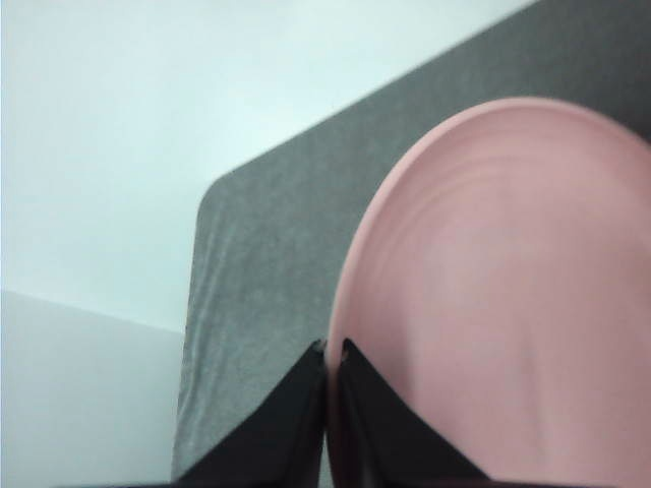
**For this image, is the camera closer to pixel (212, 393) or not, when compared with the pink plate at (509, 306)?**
No.

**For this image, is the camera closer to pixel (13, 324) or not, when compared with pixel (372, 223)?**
No.

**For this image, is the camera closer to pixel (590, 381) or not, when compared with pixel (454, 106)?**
Yes.

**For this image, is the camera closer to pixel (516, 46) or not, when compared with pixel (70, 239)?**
Yes.

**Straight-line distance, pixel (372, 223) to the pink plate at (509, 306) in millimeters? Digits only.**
79

